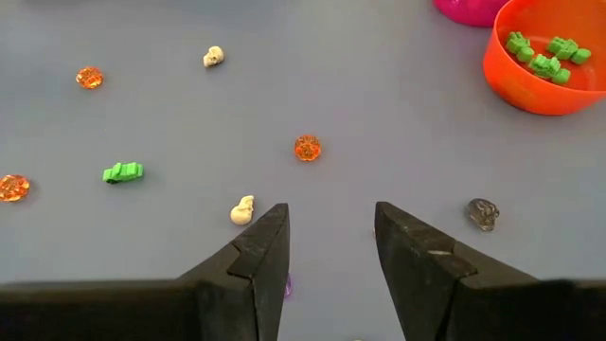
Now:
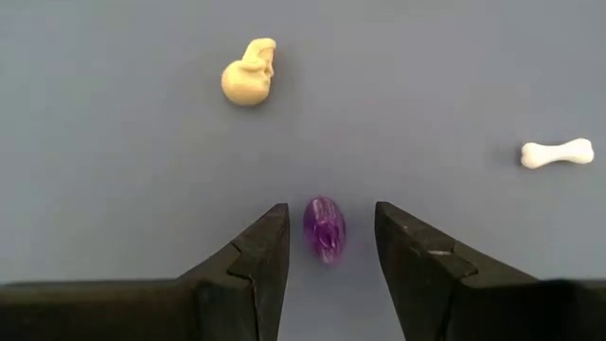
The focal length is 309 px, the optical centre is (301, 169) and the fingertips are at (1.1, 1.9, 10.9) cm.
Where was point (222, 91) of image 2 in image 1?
[231, 219]
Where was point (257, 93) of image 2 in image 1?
[245, 218]
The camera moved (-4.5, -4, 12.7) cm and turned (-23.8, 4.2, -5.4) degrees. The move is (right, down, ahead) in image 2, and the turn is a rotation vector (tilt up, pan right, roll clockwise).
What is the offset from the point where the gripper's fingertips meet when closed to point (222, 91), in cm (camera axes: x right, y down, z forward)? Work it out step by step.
In image 1: (231, 219)
Lens distortion: small
With the camera's turn undone = (231, 219) rotated by (23.8, -4.2, 5.4) degrees = (206, 80)
Shift in x = 206 - 222 = -16 px
Pixels from centre = 206 - 301 = -95 px
Depth = (focal length * move right - pixels from centre * move ahead) / shift = (309 * (-4.5) - (-95) * 12.7) / (-16) = (-1390.5 - (-1206.5)) / (-16) = -184 / (-16) = 11.5 cm
Right of the camera = (x - centre x) * depth / focal length = (222 - 301) * 11.5 / 309 = -2.9 cm
Down from the camera = (y - centre y) * depth / focal length = (91 - 169) * 11.5 / 309 = -2.9 cm
From the fingertips = (right, down, depth) - fingertips = (-2.9, -2.9, 11.5) - (1.1, 1.9, 10.9) = (-4.0, -4.8, 0.6) cm
Between the fingers? no
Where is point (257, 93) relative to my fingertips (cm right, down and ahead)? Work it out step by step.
In image 1: (245, 218)
Lens distortion: small
With the camera's turn undone = (245, 218) rotated by (23.8, -4.2, 5.4) degrees = (221, 80)
Shift in x = 221 - 257 = -36 px
Pixels from centre = 221 - 301 = -80 px
Depth = (focal length * move right - pixels from centre * move ahead) / shift = (309 * (-4.5) - (-80) * 12.7) / (-36) = (-1390.5 - (-1016)) / (-36) = -374.5 / (-36) = 10.4 cm
Right of the camera = (x - centre x) * depth / focal length = (257 - 301) * 10.4 / 309 = -1.5 cm
Down from the camera = (y - centre y) * depth / focal length = (93 - 169) * 10.4 / 309 = -2.6 cm
From the fingertips = (right, down, depth) - fingertips = (-1.5, -2.6, 10.4) - (1.1, 1.9, 10.9) = (-2.6, -4.5, -0.5) cm
Between the fingers? no
